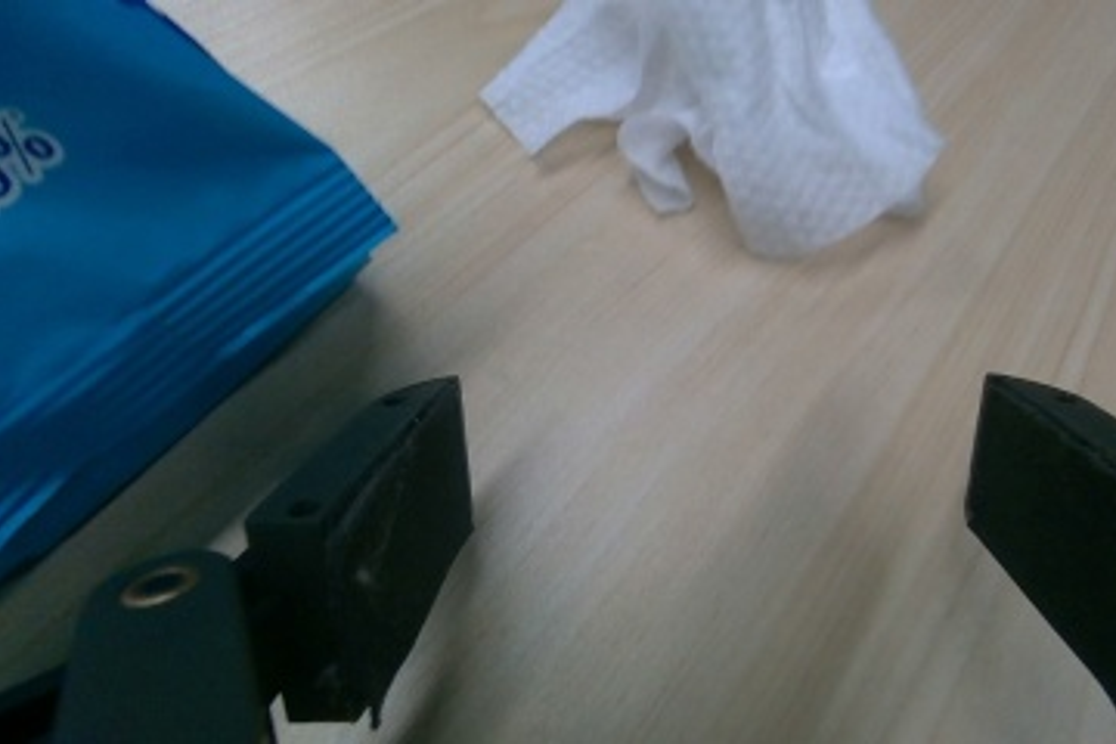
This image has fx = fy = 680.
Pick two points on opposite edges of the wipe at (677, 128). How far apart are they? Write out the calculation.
Physical size ≈ 9.6 cm
Edge pixels: (509, 128), (931, 128)
Apparent size = 931 - 509 = 422 px
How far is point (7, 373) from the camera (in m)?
0.08
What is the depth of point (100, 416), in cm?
8.8
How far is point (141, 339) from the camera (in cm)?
8.7
